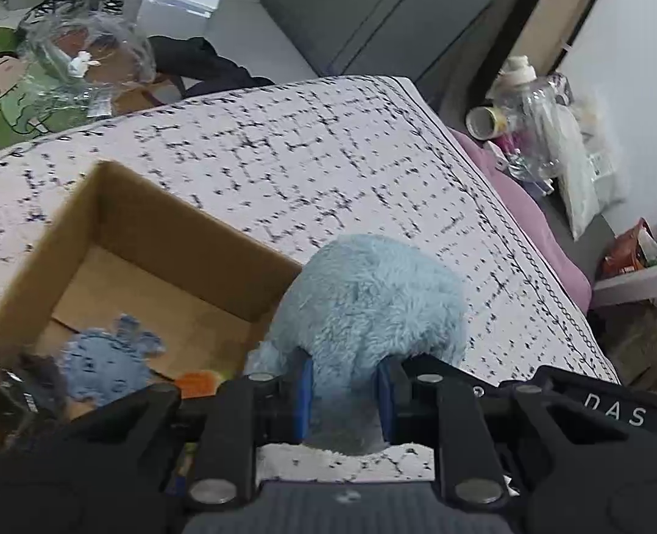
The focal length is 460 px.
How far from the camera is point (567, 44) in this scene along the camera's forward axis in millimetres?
888

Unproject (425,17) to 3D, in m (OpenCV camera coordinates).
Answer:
(0.266, -0.696, 1.115)

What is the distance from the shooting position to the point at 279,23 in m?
1.465

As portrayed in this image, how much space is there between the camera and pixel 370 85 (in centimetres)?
60.7

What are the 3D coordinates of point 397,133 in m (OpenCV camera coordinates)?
(0.091, -0.176, 0.577)

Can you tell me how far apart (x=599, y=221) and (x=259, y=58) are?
108.3cm

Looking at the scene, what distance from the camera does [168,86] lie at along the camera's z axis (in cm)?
101.8

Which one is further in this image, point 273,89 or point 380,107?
point 380,107

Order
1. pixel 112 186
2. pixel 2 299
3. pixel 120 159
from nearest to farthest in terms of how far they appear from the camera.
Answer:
pixel 2 299, pixel 112 186, pixel 120 159

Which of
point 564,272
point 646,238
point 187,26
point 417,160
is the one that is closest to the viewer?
point 417,160

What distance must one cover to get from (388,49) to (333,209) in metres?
0.975

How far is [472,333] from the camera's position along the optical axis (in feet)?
1.574

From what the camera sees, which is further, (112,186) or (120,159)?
(120,159)

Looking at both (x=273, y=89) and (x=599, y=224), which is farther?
(x=599, y=224)

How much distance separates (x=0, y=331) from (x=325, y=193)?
34.4cm

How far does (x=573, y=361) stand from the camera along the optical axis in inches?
21.56

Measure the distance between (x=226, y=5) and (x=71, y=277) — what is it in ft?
4.623

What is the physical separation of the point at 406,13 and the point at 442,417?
1.318 m

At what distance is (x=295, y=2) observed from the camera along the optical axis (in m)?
1.388

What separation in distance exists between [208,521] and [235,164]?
40.0 cm

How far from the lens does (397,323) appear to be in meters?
0.148

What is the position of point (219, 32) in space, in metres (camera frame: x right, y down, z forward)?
(-0.350, -0.736, 1.269)

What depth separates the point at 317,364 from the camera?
0.463ft
